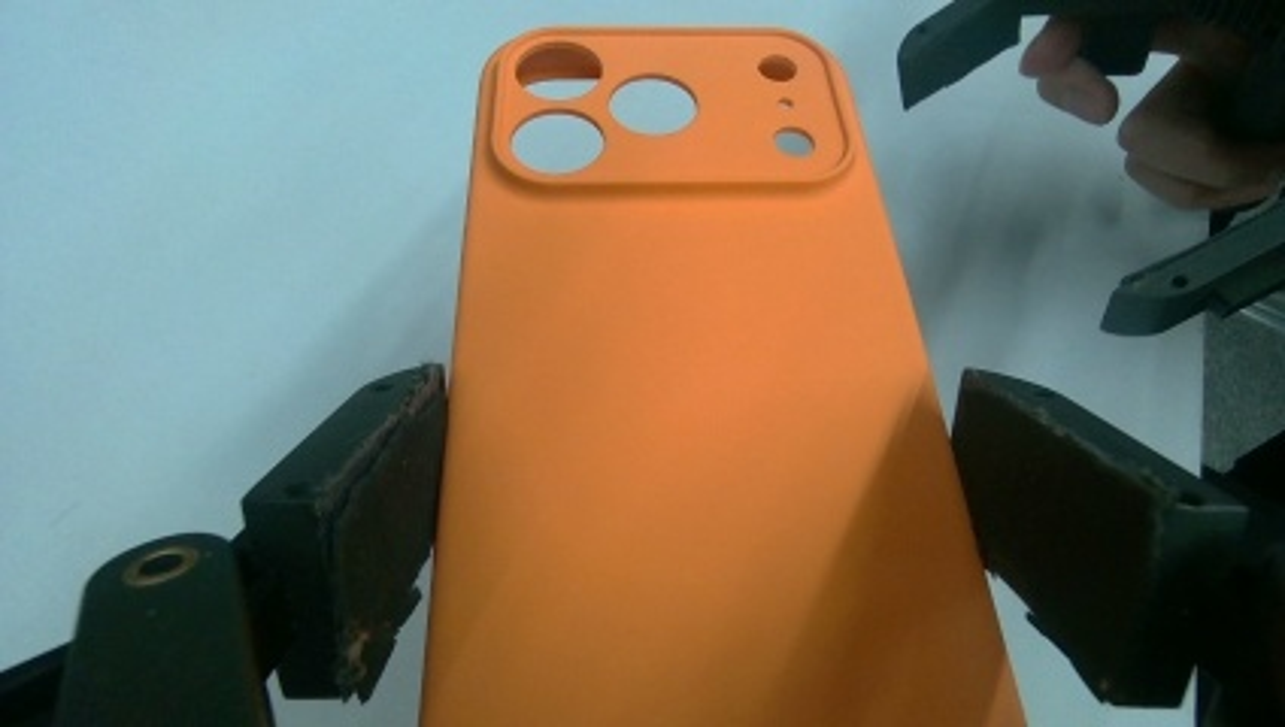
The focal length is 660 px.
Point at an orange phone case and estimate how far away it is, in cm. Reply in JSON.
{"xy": [707, 567], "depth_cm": 7.7}
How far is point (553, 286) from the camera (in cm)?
9.4
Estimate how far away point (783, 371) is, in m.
0.090
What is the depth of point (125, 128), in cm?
23.6
